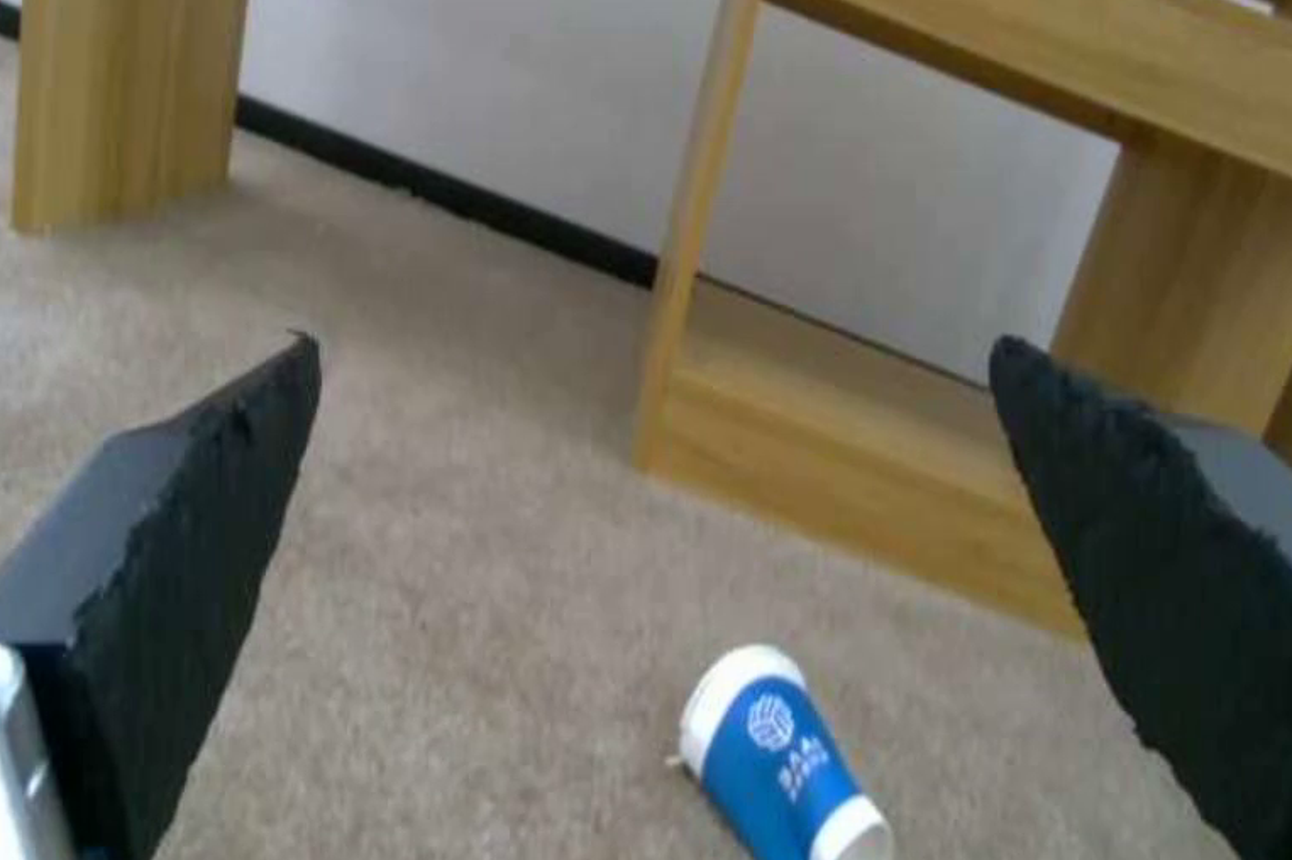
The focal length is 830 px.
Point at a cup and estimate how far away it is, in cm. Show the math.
Pixel: (757, 747)
Opposite edges: (727, 818), (840, 754)
Apparent size = √((840 − 727)² + (818 − 754)²) = 130 px
Real size ≈ 7.6 cm
Distance = focal length × real size / apparent size = 830 × 7.6 / 130 = 48.5 cm
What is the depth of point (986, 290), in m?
1.493
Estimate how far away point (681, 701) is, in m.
0.607
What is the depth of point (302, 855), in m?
0.414
